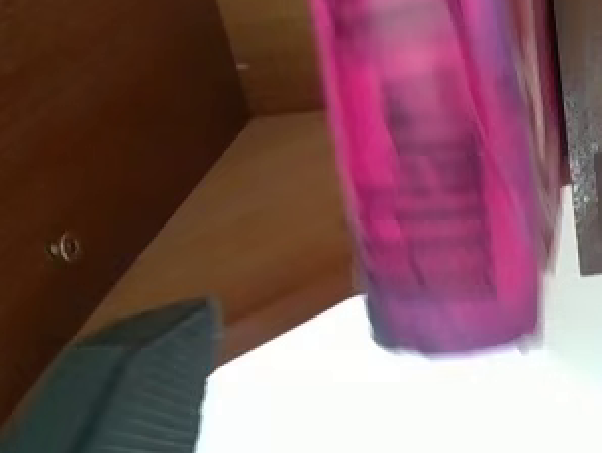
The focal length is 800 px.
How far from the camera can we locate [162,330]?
0.089 meters

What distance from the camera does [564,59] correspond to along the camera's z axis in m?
0.140

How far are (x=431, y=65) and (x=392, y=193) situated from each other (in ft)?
0.059

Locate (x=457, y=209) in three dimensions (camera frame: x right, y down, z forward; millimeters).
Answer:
(21, -2, 105)

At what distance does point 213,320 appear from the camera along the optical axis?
0.108 meters

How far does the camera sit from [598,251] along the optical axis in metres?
0.162

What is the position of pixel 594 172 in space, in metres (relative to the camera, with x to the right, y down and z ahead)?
(0.058, -0.011, 0.151)

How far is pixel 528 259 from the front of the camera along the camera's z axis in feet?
0.357

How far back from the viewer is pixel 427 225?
108 mm

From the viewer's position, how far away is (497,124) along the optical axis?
0.329 feet

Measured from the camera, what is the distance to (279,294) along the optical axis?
19.6 cm

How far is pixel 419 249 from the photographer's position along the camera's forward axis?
10.9 cm

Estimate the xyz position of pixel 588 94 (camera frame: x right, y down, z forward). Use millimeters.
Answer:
(53, -25, 143)
